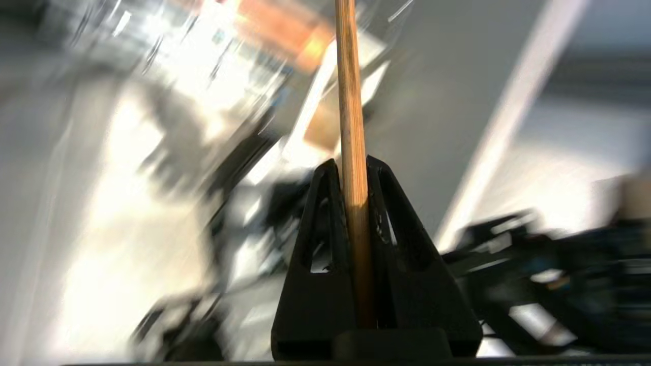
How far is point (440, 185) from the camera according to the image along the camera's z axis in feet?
1.098

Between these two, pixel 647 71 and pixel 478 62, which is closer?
pixel 478 62

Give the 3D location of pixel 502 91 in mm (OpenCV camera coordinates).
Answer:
(166, -89, 303)

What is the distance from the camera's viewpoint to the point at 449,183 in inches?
12.82

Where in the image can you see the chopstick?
[350, 122]

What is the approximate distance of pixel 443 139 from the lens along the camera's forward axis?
0.347m

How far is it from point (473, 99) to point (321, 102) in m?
0.178

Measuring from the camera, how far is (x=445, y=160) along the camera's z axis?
1.108 ft

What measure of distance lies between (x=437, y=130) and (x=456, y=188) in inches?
2.91

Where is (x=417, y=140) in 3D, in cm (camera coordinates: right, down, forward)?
(10.8, -5.4, 37.7)

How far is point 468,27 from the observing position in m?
0.362

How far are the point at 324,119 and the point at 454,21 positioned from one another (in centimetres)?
19.1

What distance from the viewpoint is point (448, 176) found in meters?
0.329

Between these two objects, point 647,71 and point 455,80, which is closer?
point 455,80

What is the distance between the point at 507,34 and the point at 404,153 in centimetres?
15.5

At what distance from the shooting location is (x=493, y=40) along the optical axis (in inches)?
12.92

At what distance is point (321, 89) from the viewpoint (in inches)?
16.33
